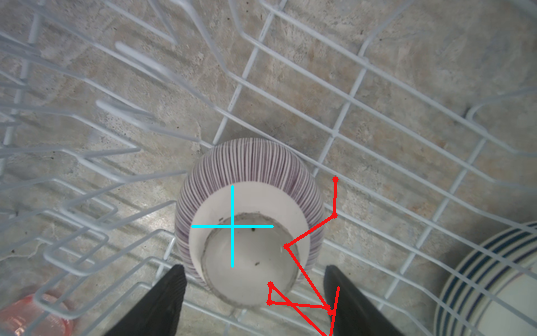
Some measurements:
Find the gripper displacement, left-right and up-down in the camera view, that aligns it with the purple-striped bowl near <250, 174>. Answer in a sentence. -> Getting the TCP in line with the purple-striped bowl near <250, 174> takes 0.0in to the left and 1.4in up.
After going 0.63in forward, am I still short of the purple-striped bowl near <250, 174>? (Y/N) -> Y
